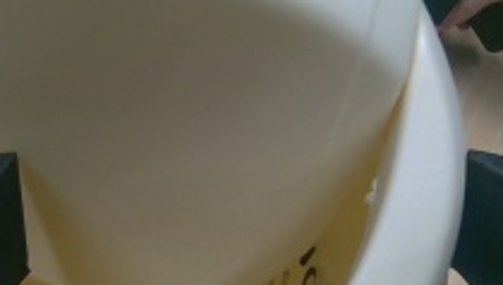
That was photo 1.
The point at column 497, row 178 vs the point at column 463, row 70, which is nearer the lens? point at column 497, row 178
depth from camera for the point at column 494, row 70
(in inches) 16.6
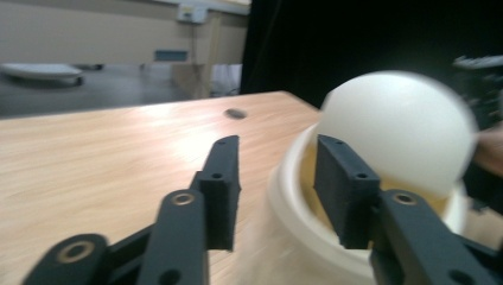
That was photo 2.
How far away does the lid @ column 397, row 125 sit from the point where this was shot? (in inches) 6.2
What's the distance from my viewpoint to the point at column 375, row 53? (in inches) 50.3
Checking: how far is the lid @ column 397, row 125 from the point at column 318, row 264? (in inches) 3.9
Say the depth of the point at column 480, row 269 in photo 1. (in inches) 3.7
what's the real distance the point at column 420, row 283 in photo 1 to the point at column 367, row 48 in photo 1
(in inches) 1.5
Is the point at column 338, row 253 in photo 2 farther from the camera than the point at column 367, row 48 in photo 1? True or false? True
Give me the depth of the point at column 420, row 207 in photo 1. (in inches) 3.3
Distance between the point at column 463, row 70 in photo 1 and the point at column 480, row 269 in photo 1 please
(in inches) 13.9
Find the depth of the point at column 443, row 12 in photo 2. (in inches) 40.7
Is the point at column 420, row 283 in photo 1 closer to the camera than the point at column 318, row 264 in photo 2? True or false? True
